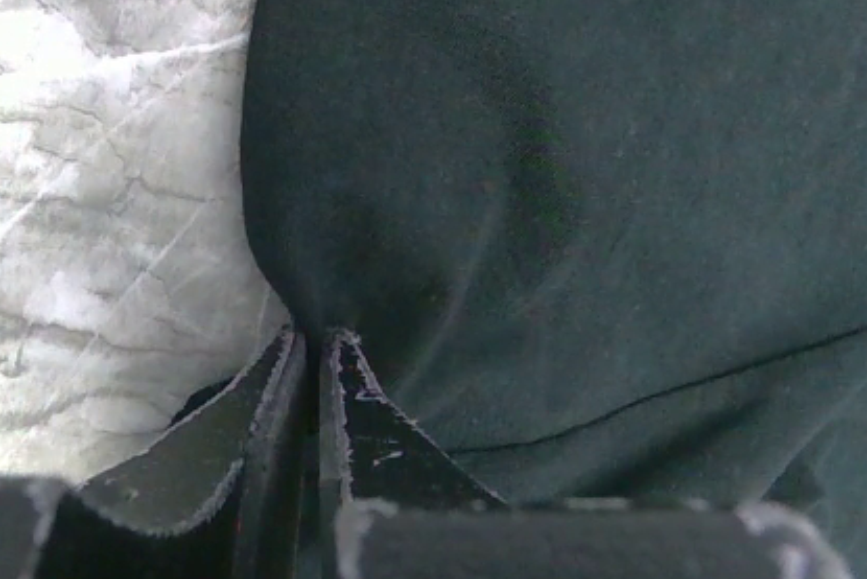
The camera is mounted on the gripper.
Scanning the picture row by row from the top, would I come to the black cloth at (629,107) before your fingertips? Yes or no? Yes.
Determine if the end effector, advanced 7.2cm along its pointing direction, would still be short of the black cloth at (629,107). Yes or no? No.
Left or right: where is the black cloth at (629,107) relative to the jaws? Right.
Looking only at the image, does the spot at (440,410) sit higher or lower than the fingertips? Lower.
